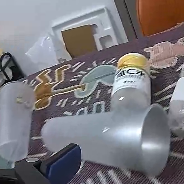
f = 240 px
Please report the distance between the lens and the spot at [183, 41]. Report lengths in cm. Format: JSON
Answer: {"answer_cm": 50.3}
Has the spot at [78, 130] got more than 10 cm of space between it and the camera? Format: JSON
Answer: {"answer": true}
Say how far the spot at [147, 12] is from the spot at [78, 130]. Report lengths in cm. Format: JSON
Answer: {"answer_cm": 53.8}
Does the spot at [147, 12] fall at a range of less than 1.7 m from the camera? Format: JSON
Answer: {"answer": true}
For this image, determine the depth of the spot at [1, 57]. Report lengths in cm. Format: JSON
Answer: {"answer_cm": 191.0}
